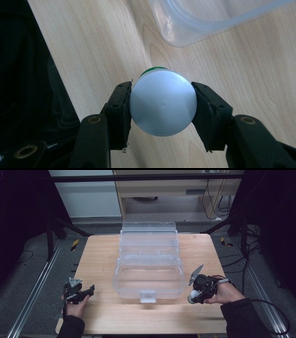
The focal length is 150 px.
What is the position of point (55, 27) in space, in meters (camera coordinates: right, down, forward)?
(-0.125, -0.077, 0.205)

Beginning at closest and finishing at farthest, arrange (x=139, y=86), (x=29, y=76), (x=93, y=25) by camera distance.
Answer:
1. (x=139, y=86)
2. (x=93, y=25)
3. (x=29, y=76)

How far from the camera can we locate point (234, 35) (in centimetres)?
20.6

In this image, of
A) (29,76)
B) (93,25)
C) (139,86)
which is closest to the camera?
(139,86)

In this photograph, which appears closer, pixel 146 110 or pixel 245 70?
pixel 146 110

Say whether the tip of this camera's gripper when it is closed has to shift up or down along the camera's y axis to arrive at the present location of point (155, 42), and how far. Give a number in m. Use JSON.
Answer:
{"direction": "up", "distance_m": 0.065}

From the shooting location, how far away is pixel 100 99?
0.689 ft

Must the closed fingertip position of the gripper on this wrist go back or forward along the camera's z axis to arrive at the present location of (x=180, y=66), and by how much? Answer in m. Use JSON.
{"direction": "forward", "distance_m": 0.096}

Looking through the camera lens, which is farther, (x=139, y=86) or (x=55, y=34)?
(x=55, y=34)

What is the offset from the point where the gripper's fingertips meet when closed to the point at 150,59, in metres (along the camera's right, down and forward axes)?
(-0.005, -0.042, 0.095)

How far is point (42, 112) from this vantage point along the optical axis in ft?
0.987

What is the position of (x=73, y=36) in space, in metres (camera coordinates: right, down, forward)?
(-0.100, -0.066, 0.205)

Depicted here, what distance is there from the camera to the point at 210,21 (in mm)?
205

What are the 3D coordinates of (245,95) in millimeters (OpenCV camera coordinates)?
(139, 16, 211)

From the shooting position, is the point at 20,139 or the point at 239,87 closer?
the point at 239,87

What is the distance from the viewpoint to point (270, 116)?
0.213 metres

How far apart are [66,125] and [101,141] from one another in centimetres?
30.9

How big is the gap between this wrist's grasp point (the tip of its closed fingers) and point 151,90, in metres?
0.027

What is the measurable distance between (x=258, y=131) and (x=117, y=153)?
192 millimetres

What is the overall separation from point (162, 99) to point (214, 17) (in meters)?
0.175

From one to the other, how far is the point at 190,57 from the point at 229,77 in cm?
6.2

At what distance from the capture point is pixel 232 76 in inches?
8.25

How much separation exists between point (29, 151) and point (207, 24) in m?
0.222

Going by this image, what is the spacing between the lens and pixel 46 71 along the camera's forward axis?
287 mm

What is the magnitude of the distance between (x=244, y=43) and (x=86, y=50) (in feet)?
0.709

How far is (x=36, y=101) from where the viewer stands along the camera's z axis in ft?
0.935

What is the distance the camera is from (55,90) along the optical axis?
0.301 m
